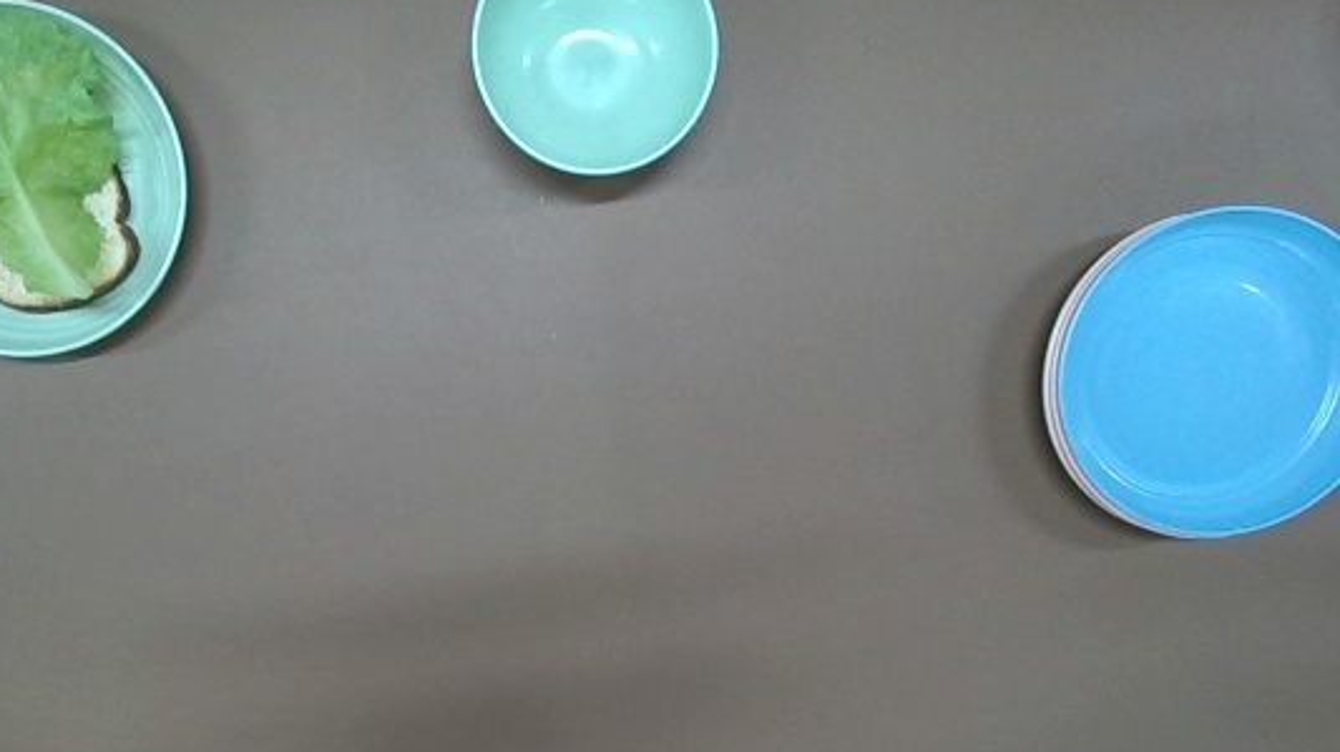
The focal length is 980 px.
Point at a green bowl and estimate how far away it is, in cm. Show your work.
Position in the image: (594, 18)
Edge pixels: (473, 46), (717, 46)
Span in pixels = 717 - 473 = 244 px
Physical span ≈ 13.6 cm
Depth = focal length · physical span / span in pixels = 980 · 13.6 / 244 = 54.6 cm
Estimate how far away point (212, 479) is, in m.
0.608
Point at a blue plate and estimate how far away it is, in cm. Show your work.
Position in the image: (1197, 370)
Edge pixels: (1195, 215), (1195, 536)
Span in pixels = 536 - 215 = 321 px
Physical span ≈ 19.8 cm
Depth = focal length · physical span / span in pixels = 980 · 19.8 / 321 = 60.4 cm
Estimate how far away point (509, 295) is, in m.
0.598
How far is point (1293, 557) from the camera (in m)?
0.637
